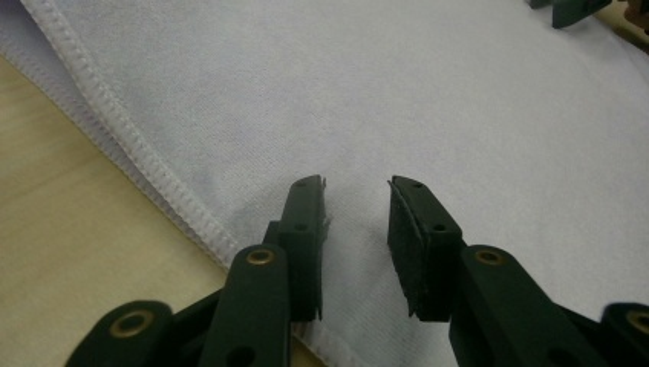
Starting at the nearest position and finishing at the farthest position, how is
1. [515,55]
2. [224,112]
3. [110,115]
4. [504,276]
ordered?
[504,276]
[110,115]
[224,112]
[515,55]

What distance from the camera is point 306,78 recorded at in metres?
0.160

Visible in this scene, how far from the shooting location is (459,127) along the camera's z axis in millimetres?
180

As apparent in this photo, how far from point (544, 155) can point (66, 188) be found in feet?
0.752

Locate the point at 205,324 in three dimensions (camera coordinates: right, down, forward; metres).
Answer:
(-0.023, 0.028, 0.065)

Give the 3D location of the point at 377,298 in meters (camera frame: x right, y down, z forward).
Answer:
(0.016, 0.035, 0.099)

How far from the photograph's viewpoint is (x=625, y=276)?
166mm

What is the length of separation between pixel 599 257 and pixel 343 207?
0.143 m

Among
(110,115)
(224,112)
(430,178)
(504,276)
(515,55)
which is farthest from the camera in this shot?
(515,55)

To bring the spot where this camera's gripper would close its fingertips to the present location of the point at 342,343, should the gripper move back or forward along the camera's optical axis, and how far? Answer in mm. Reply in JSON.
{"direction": "back", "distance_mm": 22}

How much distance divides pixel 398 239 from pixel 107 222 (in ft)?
0.312

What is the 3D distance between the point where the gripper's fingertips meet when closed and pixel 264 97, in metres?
0.060

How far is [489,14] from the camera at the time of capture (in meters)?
0.253

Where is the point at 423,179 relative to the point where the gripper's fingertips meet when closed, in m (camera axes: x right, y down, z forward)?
(0.036, -0.004, 0.042)

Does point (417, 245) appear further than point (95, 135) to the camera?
No

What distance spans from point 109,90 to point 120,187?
0.096 feet

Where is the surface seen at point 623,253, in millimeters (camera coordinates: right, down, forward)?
(157, 36, 173)

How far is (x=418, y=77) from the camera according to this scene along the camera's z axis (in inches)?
7.35

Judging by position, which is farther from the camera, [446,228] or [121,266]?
[121,266]

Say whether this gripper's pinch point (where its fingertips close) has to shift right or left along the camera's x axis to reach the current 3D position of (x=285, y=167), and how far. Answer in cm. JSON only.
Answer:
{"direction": "left", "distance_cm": 2.4}

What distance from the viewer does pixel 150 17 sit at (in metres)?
0.138

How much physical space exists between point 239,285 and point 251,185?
5.2 cm

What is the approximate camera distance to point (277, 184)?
11.4 cm

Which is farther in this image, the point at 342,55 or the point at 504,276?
the point at 342,55

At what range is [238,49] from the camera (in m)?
0.151

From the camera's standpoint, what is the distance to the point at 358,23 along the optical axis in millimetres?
192

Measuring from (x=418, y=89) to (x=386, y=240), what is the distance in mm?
102
